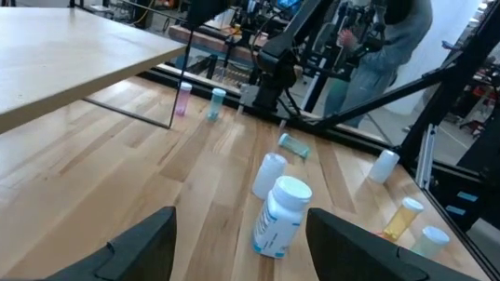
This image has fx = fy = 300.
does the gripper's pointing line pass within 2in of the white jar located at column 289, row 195 Nope
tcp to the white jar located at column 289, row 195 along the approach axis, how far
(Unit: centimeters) 17.8cm
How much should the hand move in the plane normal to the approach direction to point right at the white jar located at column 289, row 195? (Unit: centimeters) Right by 5.8cm and down by 7.2cm
